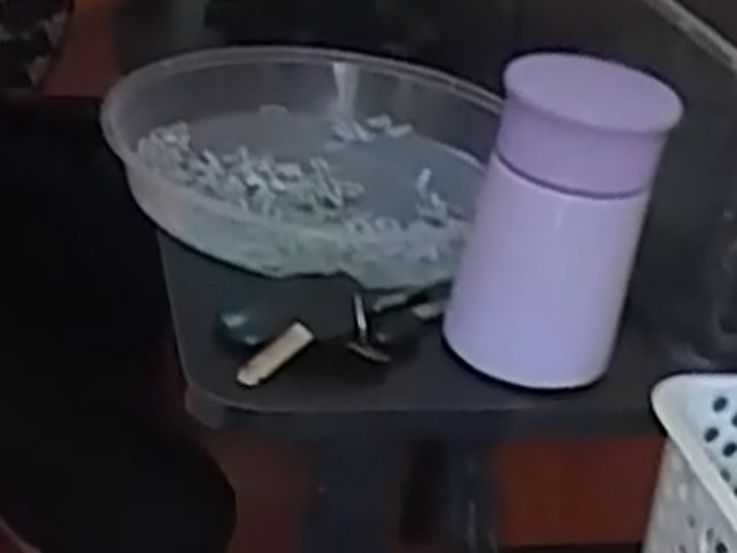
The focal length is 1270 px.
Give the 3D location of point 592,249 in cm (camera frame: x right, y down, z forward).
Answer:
(9.3, -1.1, 53.8)

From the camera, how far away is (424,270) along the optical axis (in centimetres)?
64.8

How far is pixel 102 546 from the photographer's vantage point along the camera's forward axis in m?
0.94

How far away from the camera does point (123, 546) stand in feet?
3.09

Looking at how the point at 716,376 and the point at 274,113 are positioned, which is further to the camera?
the point at 274,113

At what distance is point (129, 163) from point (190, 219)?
0.04 metres

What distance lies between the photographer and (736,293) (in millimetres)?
599

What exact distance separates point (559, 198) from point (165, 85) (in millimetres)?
313

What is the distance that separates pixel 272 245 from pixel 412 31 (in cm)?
42.7

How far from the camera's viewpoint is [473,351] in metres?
0.58

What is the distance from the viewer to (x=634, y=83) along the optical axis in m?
0.53

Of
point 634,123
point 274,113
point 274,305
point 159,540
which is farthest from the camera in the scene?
point 159,540

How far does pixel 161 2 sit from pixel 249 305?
0.44 meters

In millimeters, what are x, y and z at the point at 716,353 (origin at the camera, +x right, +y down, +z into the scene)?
(157, 35, 581)

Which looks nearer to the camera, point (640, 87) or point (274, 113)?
point (640, 87)

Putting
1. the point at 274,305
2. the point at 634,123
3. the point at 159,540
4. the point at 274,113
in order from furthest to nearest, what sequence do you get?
the point at 159,540, the point at 274,113, the point at 274,305, the point at 634,123

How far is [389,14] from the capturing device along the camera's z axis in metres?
1.02

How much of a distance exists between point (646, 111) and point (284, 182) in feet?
0.79

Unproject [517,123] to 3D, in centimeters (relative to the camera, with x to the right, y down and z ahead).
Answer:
(6.0, -6.2, 52.7)

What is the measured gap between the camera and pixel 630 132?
50.9 centimetres

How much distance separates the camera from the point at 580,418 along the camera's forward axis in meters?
0.55

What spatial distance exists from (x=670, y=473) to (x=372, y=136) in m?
0.33
